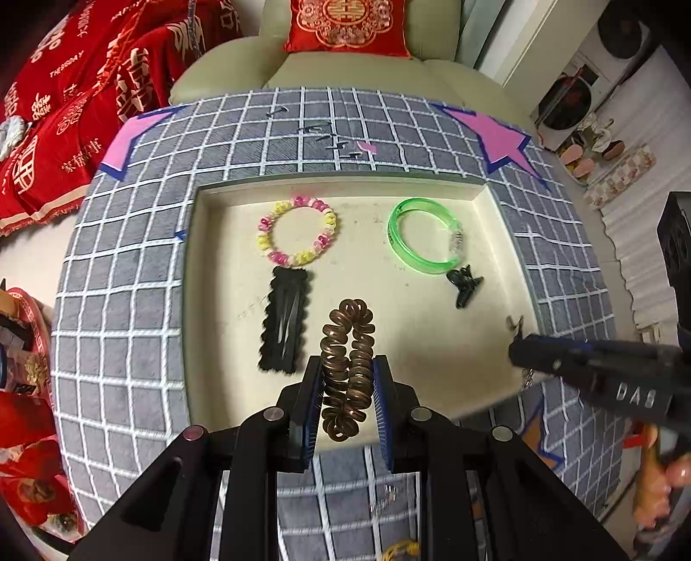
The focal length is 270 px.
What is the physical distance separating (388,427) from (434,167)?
29.9 cm

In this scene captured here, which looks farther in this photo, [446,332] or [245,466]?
[446,332]

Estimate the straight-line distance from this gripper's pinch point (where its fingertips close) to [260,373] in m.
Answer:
0.086

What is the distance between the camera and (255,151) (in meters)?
0.250

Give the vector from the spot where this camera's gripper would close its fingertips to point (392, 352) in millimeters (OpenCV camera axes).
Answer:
(34, 10, 72)

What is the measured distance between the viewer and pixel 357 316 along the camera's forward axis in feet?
0.391

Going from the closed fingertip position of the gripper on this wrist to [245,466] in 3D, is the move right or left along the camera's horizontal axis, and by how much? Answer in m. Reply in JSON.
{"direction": "left", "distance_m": 0.026}

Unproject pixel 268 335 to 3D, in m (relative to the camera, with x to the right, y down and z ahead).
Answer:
(-0.058, 0.029, 0.187)

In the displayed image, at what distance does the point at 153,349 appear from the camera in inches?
6.84

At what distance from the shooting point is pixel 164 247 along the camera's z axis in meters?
0.202

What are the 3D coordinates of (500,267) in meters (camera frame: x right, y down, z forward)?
(0.159, -0.029, 0.245)

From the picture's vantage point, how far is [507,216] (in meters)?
0.278

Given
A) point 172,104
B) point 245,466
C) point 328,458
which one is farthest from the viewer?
point 172,104

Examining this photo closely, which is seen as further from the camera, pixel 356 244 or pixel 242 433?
pixel 356 244

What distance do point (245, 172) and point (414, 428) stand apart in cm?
26.9

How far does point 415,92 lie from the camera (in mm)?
509

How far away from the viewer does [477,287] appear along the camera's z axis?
0.772ft

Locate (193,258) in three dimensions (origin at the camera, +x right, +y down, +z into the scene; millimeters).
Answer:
(-121, -29, 181)

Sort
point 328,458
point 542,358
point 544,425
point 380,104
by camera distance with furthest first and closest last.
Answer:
point 380,104, point 544,425, point 328,458, point 542,358

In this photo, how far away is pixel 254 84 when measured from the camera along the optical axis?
1.412 ft

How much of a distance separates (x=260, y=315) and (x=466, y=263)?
194 millimetres

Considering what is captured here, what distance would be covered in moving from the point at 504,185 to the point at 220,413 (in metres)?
0.413

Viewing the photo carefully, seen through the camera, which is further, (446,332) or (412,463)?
(446,332)

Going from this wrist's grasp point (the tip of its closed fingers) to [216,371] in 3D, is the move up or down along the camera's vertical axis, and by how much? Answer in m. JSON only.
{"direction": "down", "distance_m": 0.022}

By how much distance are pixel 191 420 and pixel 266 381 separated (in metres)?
0.064

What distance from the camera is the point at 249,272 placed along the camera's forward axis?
20.5cm

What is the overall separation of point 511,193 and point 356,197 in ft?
0.754
